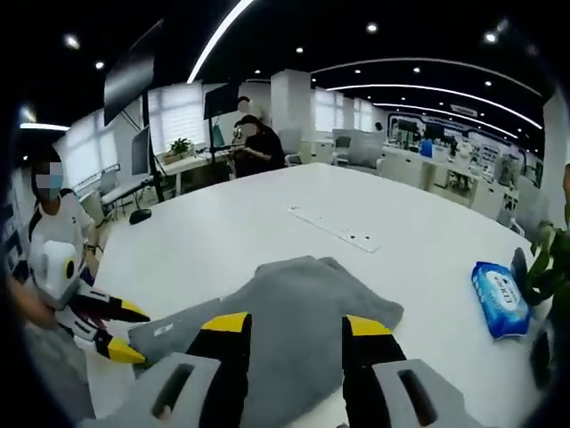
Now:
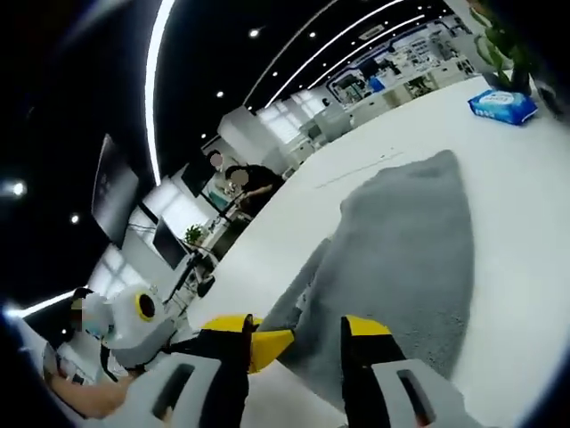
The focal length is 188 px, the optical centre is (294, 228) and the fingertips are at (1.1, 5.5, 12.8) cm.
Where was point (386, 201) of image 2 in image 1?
[288, 304]
